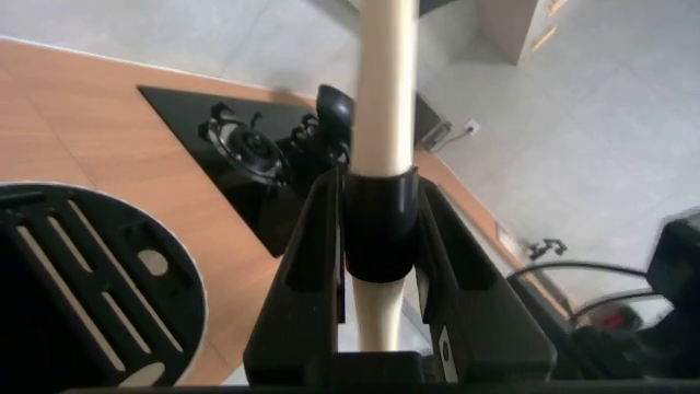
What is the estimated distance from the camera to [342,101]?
0.960 meters

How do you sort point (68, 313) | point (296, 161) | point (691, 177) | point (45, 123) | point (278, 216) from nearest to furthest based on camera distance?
point (68, 313), point (45, 123), point (278, 216), point (296, 161), point (691, 177)

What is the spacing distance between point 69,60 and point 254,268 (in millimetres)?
417

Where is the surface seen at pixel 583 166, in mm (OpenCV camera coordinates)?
(1041, -154, 1560)

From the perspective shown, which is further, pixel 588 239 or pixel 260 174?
pixel 588 239

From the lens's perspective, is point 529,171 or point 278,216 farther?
point 529,171

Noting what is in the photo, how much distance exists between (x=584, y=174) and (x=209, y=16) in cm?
159.8

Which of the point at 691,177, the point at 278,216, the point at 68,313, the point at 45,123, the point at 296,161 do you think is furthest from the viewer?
the point at 691,177

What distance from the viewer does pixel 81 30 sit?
0.541m

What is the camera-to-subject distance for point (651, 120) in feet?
4.742

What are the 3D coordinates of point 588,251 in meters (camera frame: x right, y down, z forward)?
(1.082, 0.223, 1.584)

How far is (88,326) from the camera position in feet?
0.486

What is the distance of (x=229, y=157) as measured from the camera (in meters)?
0.648

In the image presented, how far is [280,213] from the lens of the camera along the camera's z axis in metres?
0.656

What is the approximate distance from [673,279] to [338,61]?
3.717 feet

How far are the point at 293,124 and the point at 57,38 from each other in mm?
538

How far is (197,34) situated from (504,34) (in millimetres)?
1237

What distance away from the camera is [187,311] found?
0.603 ft

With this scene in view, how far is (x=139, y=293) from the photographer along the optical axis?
0.172 m

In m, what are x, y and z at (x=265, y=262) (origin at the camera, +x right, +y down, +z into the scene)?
(-0.126, 0.092, 0.541)

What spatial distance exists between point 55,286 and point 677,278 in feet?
0.908

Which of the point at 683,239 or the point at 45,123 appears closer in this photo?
the point at 683,239

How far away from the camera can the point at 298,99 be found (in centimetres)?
114.5
